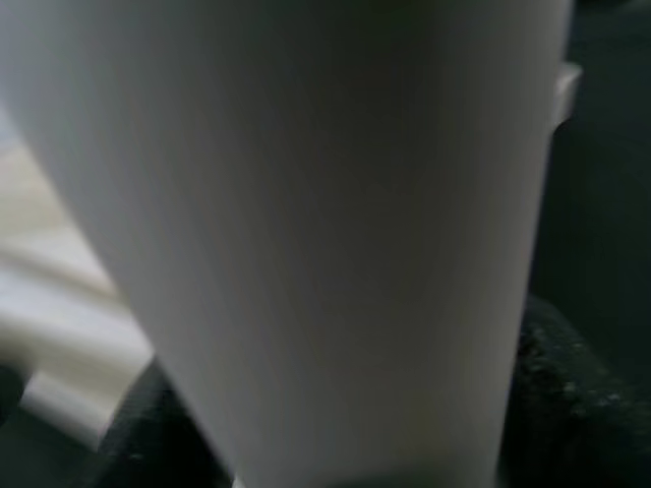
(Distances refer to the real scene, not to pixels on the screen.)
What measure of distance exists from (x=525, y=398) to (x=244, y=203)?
52 mm

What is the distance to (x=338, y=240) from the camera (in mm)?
46

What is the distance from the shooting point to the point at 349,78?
0.129 feet

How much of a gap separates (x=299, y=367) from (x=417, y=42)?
41 mm

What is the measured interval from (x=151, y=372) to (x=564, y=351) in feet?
0.207

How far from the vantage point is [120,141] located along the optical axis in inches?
1.63

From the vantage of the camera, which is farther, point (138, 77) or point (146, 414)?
point (146, 414)

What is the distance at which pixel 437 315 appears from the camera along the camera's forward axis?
5.3 cm

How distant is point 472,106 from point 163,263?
0.127ft

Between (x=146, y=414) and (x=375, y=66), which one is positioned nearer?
(x=375, y=66)

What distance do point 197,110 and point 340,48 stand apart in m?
0.015

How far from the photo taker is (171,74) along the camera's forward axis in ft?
0.124

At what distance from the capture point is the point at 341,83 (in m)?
0.039

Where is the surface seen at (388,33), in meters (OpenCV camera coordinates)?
(0.006, -0.019, 0.038)

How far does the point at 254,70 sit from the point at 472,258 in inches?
1.30

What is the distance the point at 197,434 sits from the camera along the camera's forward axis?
6.3cm

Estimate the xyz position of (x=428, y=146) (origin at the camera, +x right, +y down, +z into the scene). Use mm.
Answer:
(11, -10, 43)

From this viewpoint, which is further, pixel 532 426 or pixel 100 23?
pixel 532 426

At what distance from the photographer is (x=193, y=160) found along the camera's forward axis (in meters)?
0.042

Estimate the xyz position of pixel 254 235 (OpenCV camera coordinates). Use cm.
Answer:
(-0.8, 0.0, 4.6)

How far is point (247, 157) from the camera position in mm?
42
